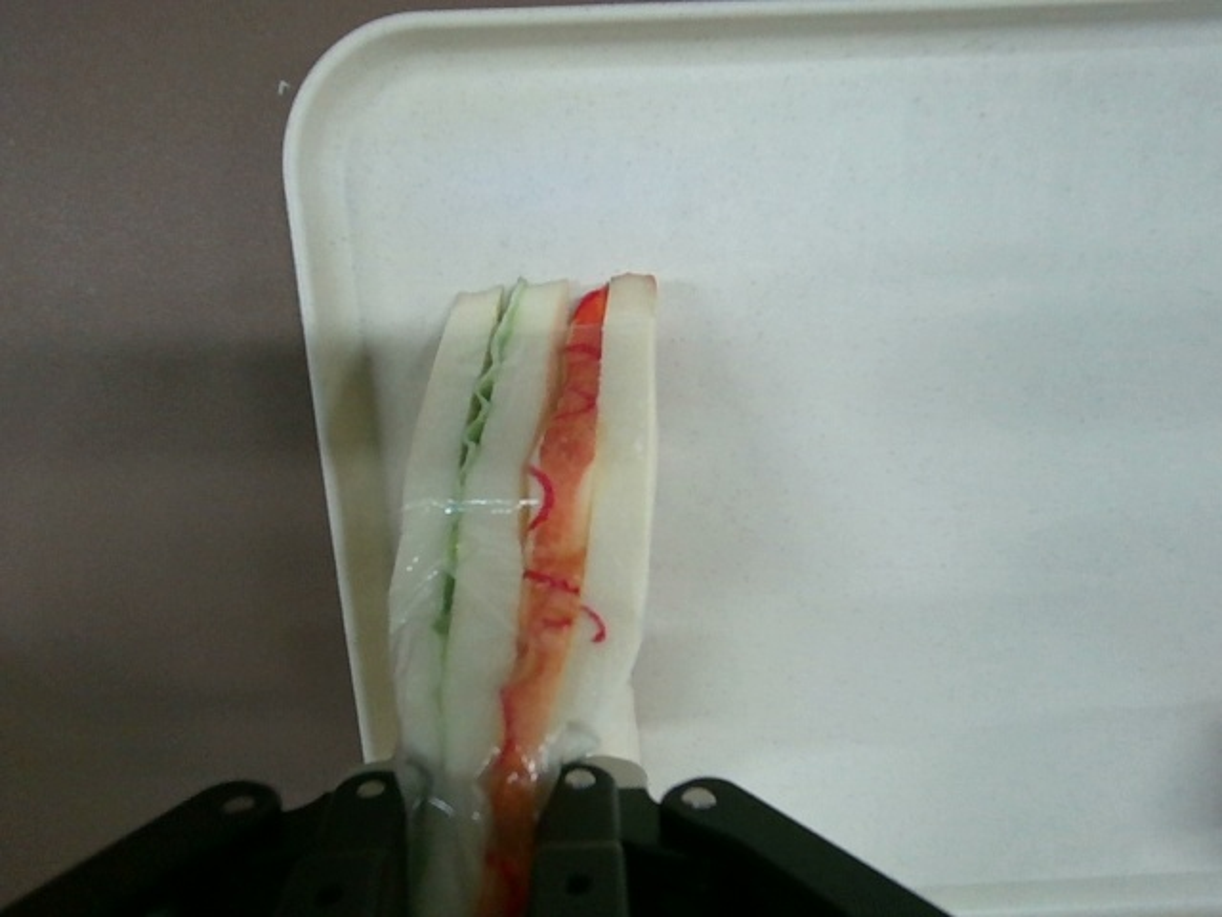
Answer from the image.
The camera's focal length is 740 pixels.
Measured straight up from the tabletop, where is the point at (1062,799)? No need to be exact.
Its height is 0 centimetres.
